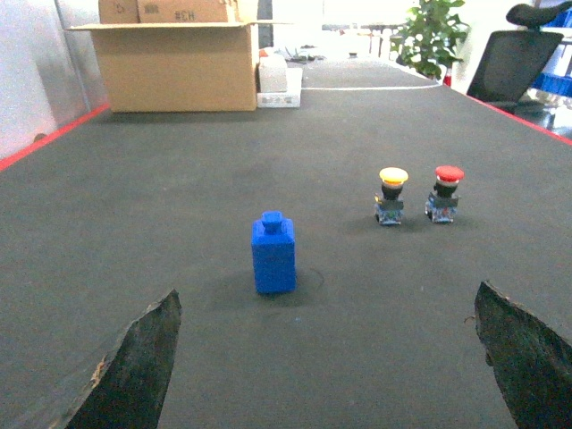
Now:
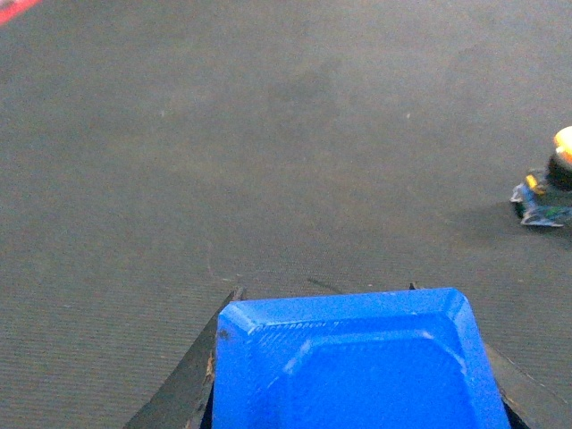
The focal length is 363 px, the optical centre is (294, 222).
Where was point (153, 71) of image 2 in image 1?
[153, 169]
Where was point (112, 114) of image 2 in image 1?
[130, 192]
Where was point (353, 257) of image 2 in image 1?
hidden
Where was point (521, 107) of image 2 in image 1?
hidden
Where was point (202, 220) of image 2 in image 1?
[196, 235]
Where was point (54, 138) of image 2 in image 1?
[93, 205]
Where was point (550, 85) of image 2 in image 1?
[406, 163]
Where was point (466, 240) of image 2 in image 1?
[347, 233]
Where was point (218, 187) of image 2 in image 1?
[204, 221]
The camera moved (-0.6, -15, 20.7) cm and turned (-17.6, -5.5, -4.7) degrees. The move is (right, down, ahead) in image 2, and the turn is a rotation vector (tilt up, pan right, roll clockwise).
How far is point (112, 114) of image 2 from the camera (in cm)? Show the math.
Same point in image 1: (130, 192)
Lens distortion: small
Corrected for the turn = (130, 192) rotated by (17.6, 5.5, 4.7) degrees = (167, 64)
Parallax in x = 167 - 112 = 55 px
Pixels from centre = 167 - 294 = -127 px
Depth = (focal length * move right - pixels from centre * move ahead) / parallax = (363 * (-0.6) - (-127) * 20.7) / 55 = (-217.8 - (-2628.9)) / 55 = 2411.1 / 55 = 43.8 cm
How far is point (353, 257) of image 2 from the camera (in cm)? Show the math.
Same point in image 1: hidden, so can't triangulate
Depth by eye ~ 28.4 cm
